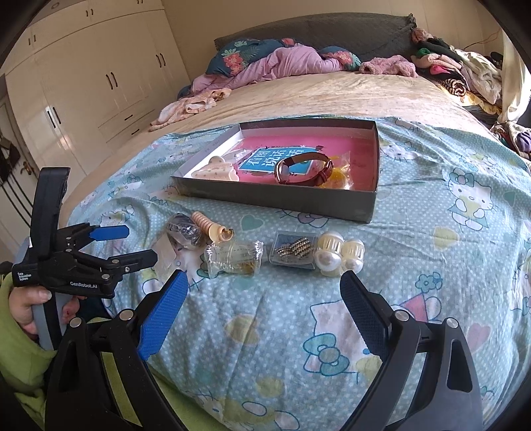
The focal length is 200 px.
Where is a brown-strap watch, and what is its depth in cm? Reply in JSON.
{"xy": [282, 166], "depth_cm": 25.9}
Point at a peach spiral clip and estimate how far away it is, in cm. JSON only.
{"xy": [218, 234], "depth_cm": 22.9}
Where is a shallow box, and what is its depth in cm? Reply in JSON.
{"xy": [253, 146], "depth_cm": 40.1}
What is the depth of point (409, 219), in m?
0.183
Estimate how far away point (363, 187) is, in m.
0.236
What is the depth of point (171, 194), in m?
0.348
